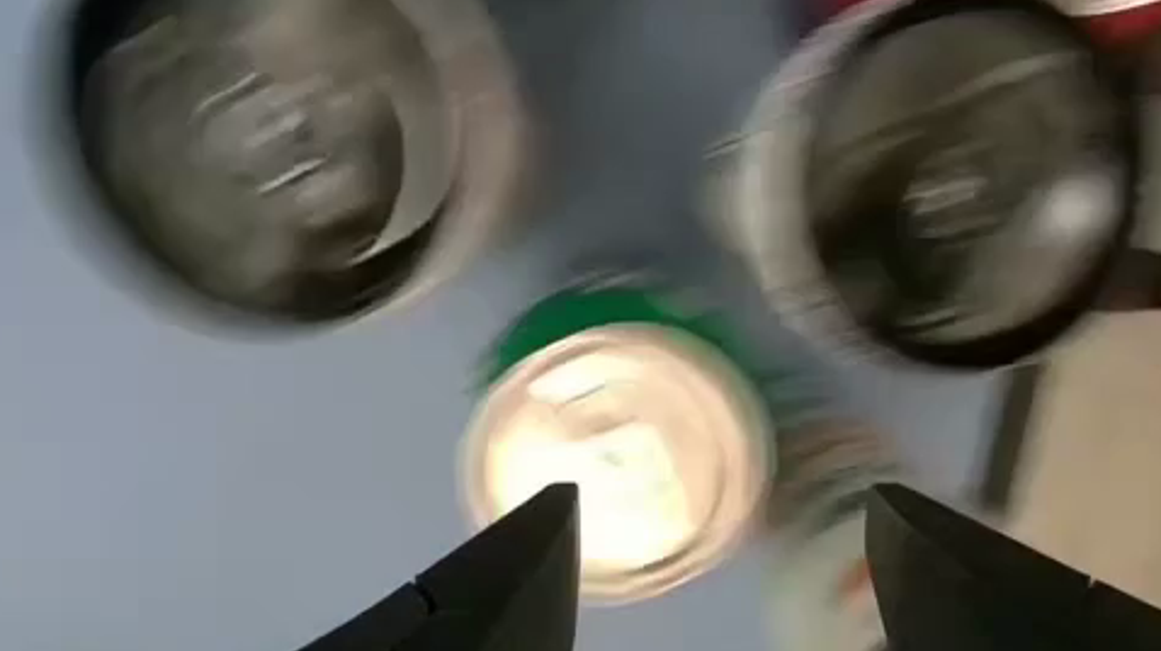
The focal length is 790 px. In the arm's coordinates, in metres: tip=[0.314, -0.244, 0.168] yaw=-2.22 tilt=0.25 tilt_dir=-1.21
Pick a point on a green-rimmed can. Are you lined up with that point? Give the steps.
Green-rimmed can: at (613, 443)
Where the gripper would land: (670, 445)
Error right in the image ≈ -0.011 m
Error up in the image ≈ 0.000 m
Image right, in the arm's axes = (cos(yaw), sin(yaw)) = (cos(-2.22), sin(-2.22)) = (-0.605, -0.797)
Image up, in the arm's axes = (-sin(yaw), cos(yaw)) = (0.797, -0.605)
Move = error right * image right + error up * image up = -0.011 * (-0.605, -0.797) + 0.000 * (0.797, -0.605) = (0.007, 0.009) m
Target = tip + move = (0.314, -0.244) + (0.007, 0.009) = (0.321, -0.235) m
Distance to move = sqrt(0.007^2 + 0.009^2) = 0.011 m
Lined up (within 0.02 m)? 0.011 < 0.02, so yes
